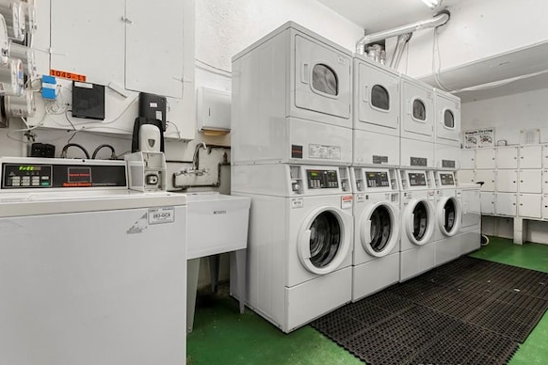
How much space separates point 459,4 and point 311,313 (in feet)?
14.1

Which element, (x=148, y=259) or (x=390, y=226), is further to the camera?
(x=390, y=226)

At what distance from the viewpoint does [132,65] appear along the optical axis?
2.00 metres

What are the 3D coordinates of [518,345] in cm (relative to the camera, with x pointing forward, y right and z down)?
(188, 163, 109)

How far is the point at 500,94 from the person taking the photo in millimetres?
5020

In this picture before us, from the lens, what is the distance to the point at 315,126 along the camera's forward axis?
206 cm

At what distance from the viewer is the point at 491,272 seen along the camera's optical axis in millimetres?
3292

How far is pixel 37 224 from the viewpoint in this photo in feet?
3.03

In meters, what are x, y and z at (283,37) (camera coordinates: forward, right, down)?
(1.92, 0.07, -1.05)

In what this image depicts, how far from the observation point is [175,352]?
1.25 m

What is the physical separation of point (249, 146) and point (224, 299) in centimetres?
142

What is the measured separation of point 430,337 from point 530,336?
73 centimetres

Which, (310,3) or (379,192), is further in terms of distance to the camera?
(310,3)

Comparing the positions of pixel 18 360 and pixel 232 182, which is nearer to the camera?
pixel 18 360

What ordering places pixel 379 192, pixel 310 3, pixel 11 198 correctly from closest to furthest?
pixel 11 198, pixel 379 192, pixel 310 3

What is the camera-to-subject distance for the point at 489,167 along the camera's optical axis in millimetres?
4977

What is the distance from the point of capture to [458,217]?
11.9ft

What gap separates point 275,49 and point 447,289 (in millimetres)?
2810

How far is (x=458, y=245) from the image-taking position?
3716 mm

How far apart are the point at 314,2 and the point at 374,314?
381cm

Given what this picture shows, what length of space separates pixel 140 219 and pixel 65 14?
5.38ft

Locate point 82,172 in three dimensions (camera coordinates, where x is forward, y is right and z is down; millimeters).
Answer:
(1629, -1185, -62)

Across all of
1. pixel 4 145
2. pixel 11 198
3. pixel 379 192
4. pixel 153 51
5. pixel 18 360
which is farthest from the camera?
pixel 379 192
